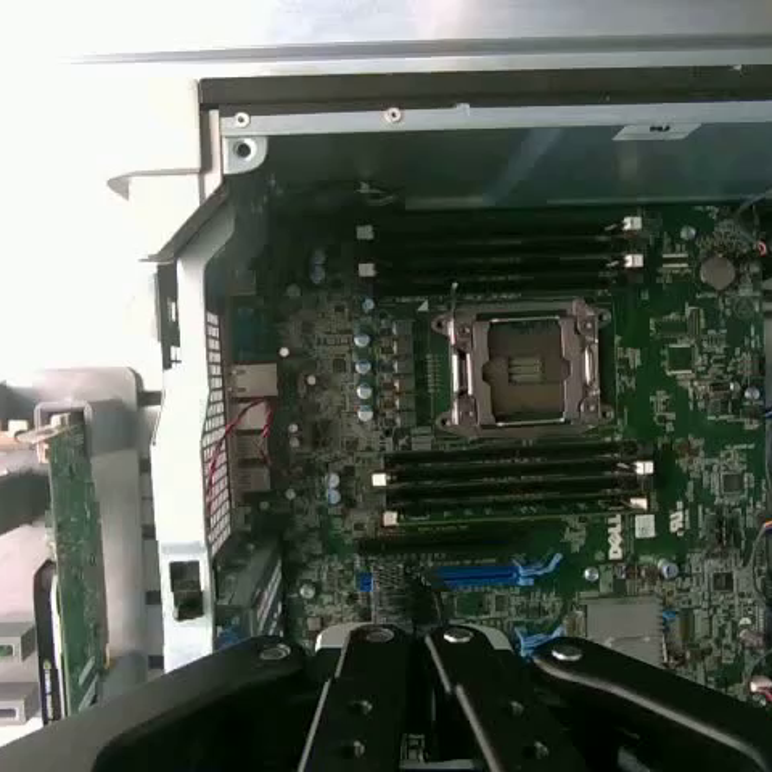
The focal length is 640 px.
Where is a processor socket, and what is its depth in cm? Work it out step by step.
Pixel: (525, 357)
Endpoints: (453, 373), (597, 366)
Size in pixels = √((597 - 453)² + (373 - 366)²) = 144 px
Real size ≈ 8.2 cm
Depth = focal length × real size / size in pixels = 640 × 8.2 / 144 = 36.4 cm
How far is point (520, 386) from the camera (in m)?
0.359
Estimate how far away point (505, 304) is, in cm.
35.9
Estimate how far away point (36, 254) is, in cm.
36.9
